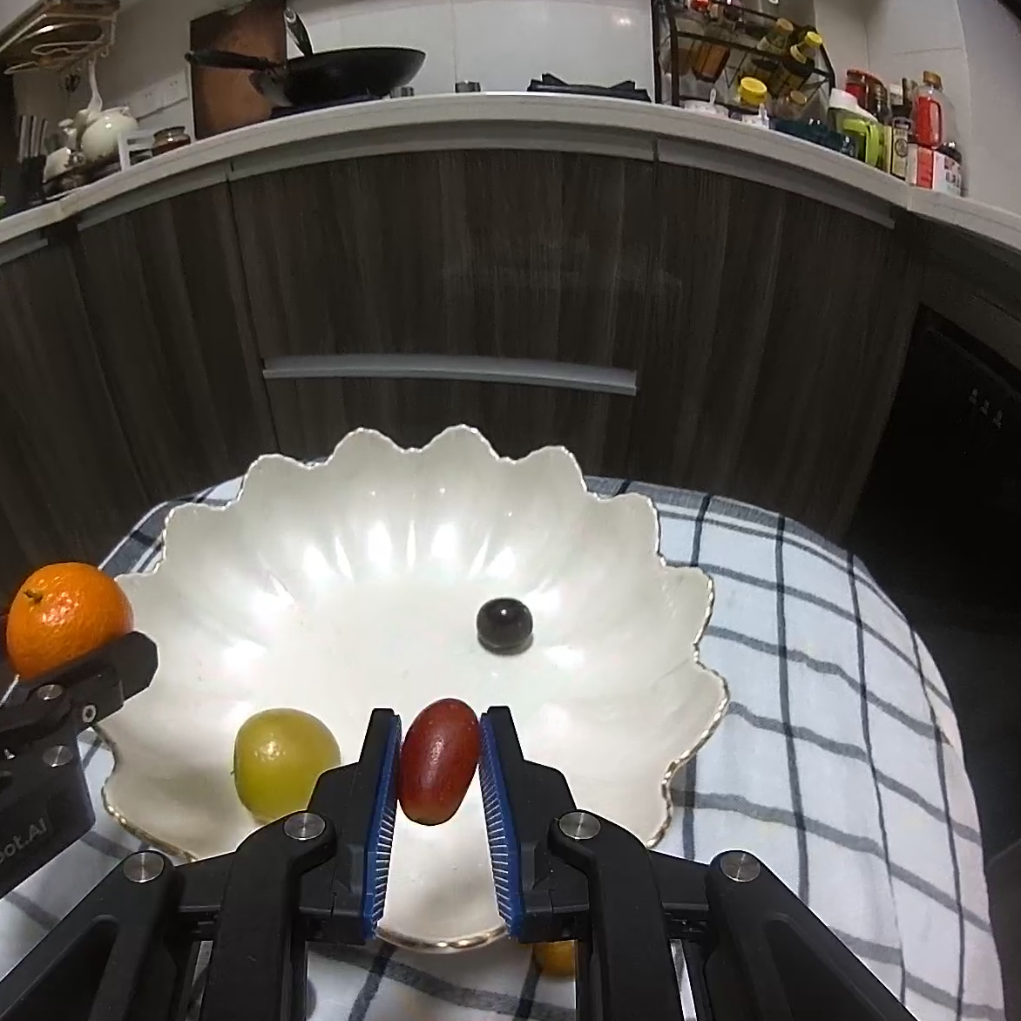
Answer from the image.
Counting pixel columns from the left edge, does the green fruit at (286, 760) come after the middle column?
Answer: no
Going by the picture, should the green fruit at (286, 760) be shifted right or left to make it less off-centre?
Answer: right
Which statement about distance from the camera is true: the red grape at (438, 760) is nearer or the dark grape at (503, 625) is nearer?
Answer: the red grape is nearer
